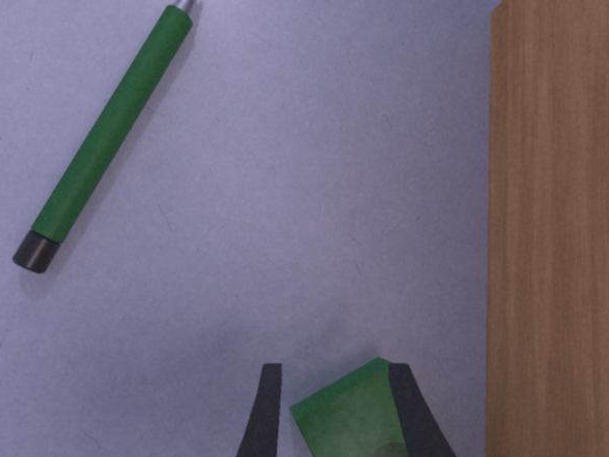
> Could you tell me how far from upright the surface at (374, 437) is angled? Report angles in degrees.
90°
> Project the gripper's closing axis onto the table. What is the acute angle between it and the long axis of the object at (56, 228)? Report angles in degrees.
63°
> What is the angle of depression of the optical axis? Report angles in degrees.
78°
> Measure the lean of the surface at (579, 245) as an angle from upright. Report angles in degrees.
0°
